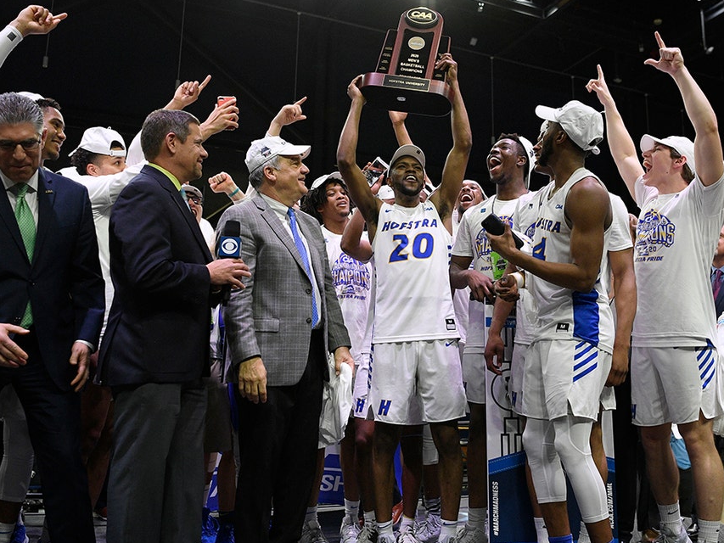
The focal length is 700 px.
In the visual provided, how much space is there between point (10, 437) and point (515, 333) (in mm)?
2161

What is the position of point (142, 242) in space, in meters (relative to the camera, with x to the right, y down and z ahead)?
(-0.74, -0.10, 2.43)

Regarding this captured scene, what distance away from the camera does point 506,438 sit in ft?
10.9

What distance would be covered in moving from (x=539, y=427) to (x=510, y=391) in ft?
1.73

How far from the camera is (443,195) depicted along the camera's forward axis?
3.73 m

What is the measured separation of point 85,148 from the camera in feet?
12.2

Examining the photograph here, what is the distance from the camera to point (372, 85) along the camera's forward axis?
3510mm

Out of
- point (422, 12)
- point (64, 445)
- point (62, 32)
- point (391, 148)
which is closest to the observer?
point (64, 445)

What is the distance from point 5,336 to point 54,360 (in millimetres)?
202

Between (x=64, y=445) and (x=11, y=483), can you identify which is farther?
(x=11, y=483)

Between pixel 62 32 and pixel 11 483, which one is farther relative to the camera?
pixel 62 32

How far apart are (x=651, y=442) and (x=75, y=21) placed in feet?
24.9

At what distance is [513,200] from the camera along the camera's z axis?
3.73m

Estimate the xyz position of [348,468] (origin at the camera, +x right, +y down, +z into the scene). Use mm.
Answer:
(-75, 1134, 4034)

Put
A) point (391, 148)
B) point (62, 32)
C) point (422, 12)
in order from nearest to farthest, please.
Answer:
point (422, 12), point (62, 32), point (391, 148)

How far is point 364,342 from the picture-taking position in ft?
13.5

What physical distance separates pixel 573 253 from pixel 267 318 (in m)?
1.24

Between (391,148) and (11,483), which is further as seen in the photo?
(391,148)

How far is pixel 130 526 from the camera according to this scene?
2.35m

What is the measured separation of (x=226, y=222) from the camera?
278cm

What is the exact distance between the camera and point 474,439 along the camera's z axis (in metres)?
3.59

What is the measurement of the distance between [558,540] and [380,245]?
1608 millimetres

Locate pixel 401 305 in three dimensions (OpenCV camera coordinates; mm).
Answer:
(191, 163, 3388)
